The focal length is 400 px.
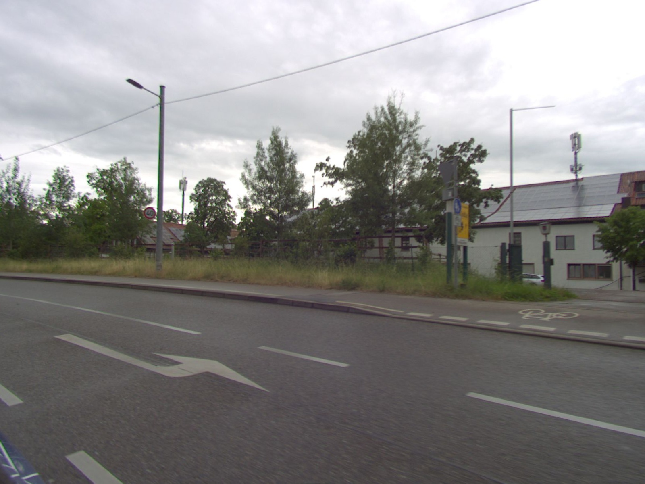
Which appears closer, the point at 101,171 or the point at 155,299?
the point at 155,299

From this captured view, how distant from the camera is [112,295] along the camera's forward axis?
500 inches

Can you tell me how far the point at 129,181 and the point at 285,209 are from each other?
17331mm

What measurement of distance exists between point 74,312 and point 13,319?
3.88 feet

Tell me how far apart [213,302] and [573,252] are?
41088 mm

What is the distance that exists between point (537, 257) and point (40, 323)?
4461cm

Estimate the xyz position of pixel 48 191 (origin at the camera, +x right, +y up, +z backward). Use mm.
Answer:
(-23735, 4269, -34508)

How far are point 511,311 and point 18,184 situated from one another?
146 feet

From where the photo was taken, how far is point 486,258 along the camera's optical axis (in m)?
45.9

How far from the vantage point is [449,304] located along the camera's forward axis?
9.25 metres

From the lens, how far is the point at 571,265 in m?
41.0

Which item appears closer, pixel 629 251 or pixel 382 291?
pixel 382 291

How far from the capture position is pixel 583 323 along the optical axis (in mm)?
6818

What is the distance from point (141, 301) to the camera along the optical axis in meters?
11.1

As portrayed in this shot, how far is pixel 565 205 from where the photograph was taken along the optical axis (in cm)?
4763

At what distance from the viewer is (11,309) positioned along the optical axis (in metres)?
10.2

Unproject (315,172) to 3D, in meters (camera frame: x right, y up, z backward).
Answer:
(-0.92, 8.71, -51.73)

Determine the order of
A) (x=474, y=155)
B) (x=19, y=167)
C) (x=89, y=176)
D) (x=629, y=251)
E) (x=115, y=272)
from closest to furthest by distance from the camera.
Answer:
(x=115, y=272) → (x=629, y=251) → (x=474, y=155) → (x=19, y=167) → (x=89, y=176)

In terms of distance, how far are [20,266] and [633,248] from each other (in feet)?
137

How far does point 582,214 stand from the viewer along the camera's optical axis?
41617 mm

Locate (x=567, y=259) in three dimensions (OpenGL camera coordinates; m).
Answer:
(24.65, -1.72, -40.87)

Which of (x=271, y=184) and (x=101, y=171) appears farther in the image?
(x=101, y=171)

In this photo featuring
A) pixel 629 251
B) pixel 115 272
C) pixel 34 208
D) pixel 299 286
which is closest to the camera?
pixel 299 286
